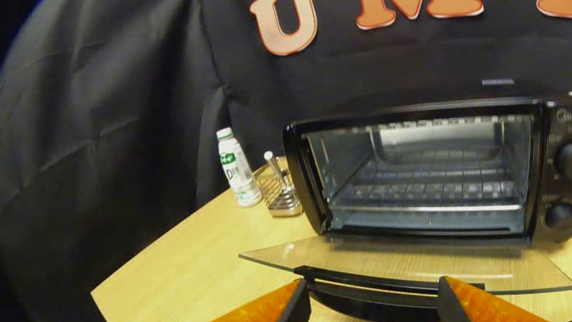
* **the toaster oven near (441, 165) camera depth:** 36 centimetres.
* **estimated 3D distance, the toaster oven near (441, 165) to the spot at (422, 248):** 16 centimetres.
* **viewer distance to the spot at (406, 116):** 22 centimetres.
